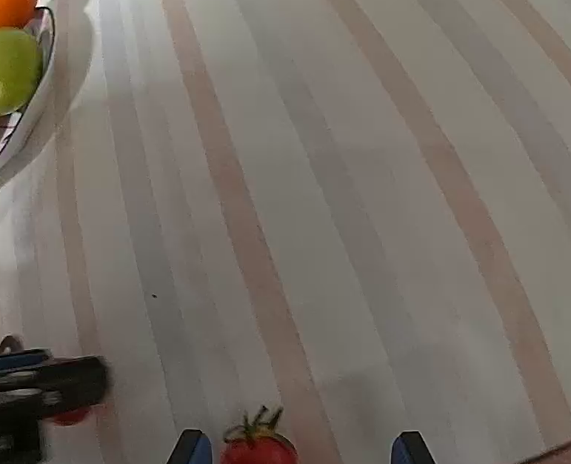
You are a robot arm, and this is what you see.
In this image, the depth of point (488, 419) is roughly 133 millimetres.
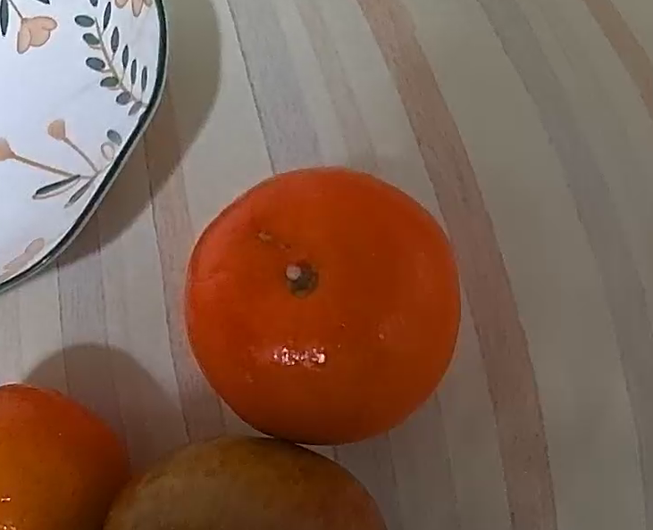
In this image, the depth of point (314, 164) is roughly 166 millimetres.
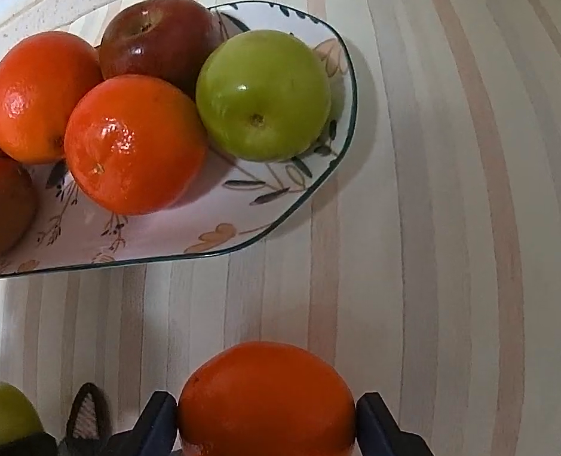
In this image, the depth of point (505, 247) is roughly 144 millimetres.
